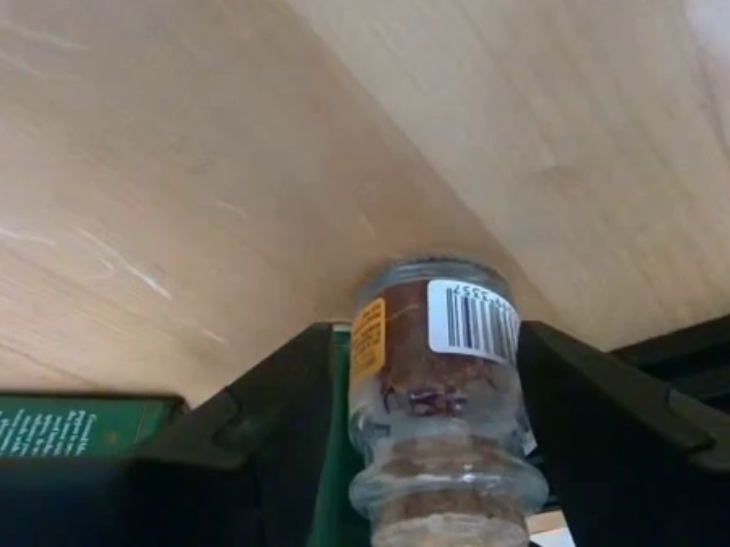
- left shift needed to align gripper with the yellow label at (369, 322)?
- yes
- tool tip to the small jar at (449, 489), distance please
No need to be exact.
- roughly 3 centimeters
